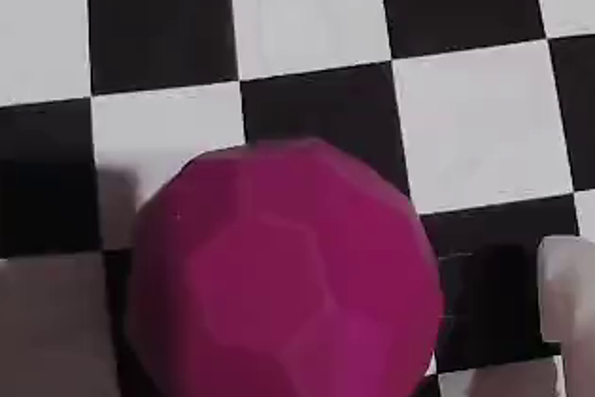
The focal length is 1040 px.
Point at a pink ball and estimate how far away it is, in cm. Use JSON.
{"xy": [284, 320], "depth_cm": 9.1}
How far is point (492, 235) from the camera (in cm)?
12.6
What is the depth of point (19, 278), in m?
0.12
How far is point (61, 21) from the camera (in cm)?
12.9
